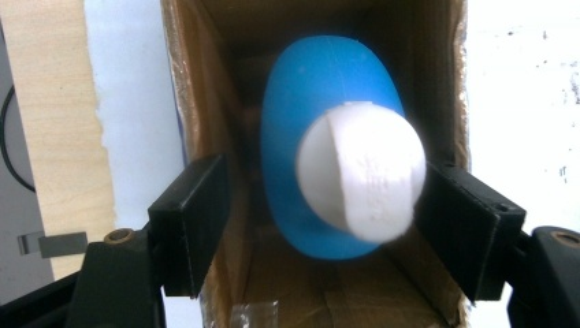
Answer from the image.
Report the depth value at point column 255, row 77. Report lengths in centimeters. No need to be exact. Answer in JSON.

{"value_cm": 25}

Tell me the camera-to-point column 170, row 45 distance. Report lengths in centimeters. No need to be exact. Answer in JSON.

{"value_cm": 10}

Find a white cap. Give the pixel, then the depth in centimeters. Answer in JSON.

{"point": [360, 175], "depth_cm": 7}

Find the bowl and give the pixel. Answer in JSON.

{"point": null}

